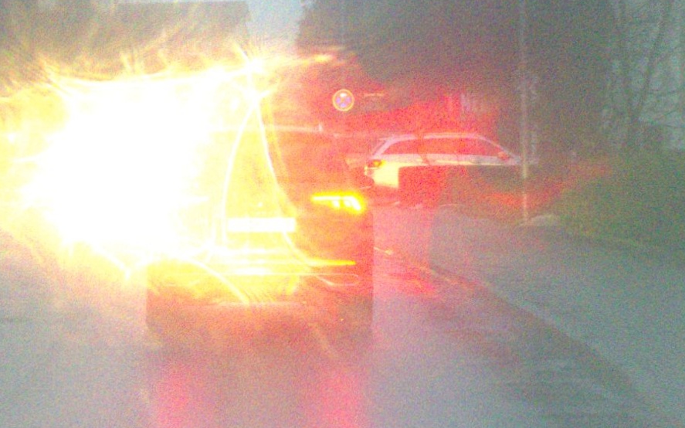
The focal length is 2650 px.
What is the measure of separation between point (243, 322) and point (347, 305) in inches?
31.2

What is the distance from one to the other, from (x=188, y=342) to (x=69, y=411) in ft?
16.1

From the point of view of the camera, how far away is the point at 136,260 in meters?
19.9

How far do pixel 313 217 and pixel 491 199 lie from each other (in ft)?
92.0

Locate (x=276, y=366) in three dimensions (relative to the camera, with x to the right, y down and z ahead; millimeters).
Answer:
(-493, 1145, 20000)

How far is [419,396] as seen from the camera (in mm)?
16223

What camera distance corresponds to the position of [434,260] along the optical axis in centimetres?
1994

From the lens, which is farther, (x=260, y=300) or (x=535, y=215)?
(x=535, y=215)

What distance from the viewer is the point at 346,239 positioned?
20.0 metres

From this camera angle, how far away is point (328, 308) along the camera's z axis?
19975 mm

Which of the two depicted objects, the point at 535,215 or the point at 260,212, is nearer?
the point at 260,212

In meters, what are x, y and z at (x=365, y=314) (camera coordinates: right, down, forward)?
(0.18, 0.75, 20.00)

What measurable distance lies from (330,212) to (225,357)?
1.34 m

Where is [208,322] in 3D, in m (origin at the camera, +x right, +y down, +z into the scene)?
(-1.01, 0.81, 19.95)

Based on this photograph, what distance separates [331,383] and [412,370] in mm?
1878

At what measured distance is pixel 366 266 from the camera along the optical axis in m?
20.0

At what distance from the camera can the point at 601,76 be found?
1730 inches

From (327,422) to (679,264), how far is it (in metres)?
9.83

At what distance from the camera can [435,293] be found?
65.5 feet

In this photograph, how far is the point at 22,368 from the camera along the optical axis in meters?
18.1
